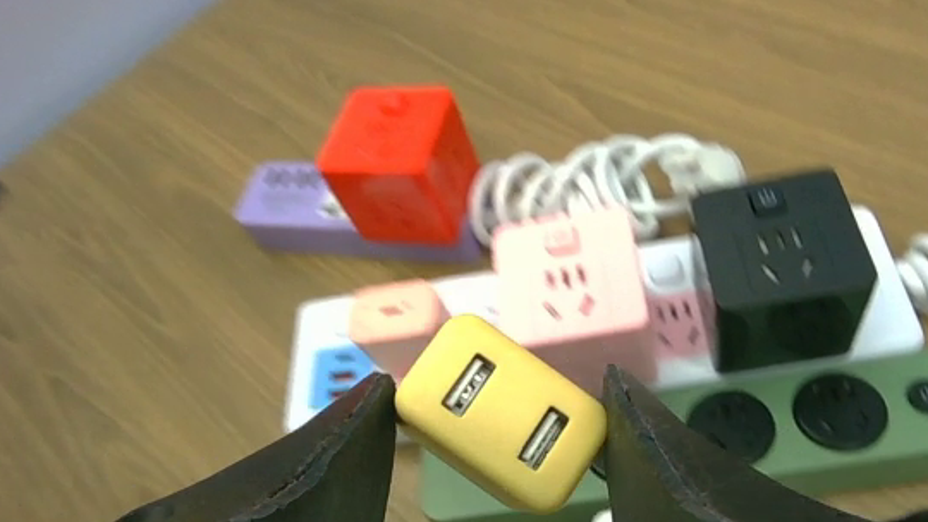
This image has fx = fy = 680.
If the black cube at [782, 265] and the pink block at [564, 280] swapped places, which way would the pink block at [564, 280] have to move across the image, right or left?
Answer: Right
After turning the image 90 degrees counterclockwise, is the black cube at [782, 265] above or below the long white strip at [325, 356]?
Answer: Above
Suppose a caption reads 'the pink block at [564, 280] appears on the right side of the flat purple strip at [289, 201]'. Is the caption correct?
Answer: Yes
Moving the flat purple strip at [289, 201] which way, left or right, would make it less off-centre in the picture?
Answer: Right
Treating the image as a 2D array with row 0 at the bottom, is the flat purple strip at [289, 201] in a higher-numbered row than the yellow plug at [495, 411]?
Answer: Yes
With image rows numbered from the top starting at zero, is the row number of the flat purple strip at [289, 201] smaller than that of the pink block at [564, 280]?
Answer: Yes
